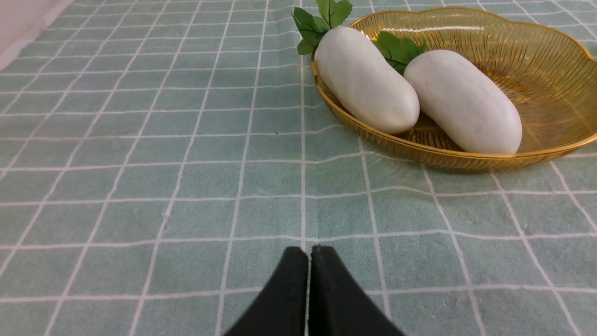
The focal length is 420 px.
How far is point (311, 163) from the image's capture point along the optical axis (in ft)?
1.09

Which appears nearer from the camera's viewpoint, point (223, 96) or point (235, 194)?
point (235, 194)

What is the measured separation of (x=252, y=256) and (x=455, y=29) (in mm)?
322

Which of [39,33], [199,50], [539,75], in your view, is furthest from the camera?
[39,33]

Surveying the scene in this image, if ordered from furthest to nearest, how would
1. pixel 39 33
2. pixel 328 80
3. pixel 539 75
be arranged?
pixel 39 33
pixel 539 75
pixel 328 80

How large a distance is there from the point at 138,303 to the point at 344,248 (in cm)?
12.7

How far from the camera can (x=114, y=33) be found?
0.52 m

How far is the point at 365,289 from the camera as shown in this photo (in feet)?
0.81

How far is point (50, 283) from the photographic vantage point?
25.7cm

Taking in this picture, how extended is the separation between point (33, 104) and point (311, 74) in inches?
10.75

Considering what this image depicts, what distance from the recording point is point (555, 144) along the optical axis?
12.92 inches

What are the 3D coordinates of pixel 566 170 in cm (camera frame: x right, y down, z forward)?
(20.0, -0.2, 31.7)

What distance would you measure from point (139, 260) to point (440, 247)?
191mm

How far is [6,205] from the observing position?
30.9cm

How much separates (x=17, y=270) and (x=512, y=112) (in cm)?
35.0

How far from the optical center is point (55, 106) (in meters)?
0.41

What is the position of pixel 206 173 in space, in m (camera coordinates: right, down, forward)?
(-0.073, 0.000, 0.328)

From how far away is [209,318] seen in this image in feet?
0.78

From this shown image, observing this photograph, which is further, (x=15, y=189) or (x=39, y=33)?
(x=39, y=33)

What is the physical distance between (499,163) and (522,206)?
0.113ft

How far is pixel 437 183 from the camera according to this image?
1.019 feet

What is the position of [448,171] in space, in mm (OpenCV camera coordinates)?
(113, -2, 320)
